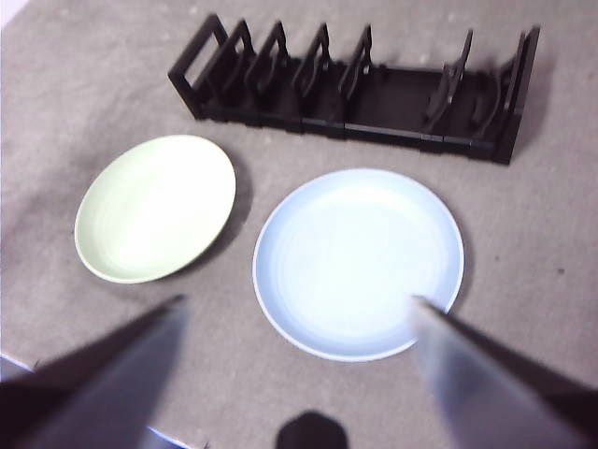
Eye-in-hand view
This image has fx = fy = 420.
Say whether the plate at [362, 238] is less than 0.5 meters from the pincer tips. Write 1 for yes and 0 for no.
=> 1
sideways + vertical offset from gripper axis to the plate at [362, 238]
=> 0.058 meters to the right, then 0.101 meters down
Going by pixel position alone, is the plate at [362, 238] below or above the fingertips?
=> above
